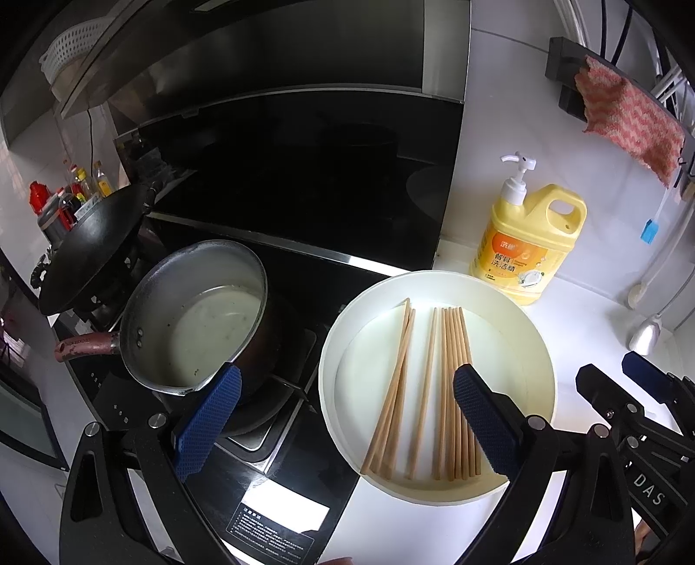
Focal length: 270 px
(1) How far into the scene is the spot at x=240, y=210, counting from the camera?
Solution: 49.5 centimetres
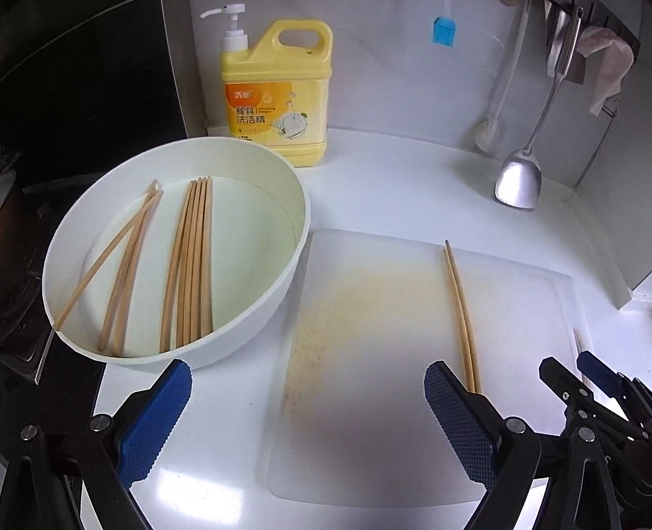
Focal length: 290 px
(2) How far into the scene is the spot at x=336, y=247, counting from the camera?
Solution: 31.6 centimetres
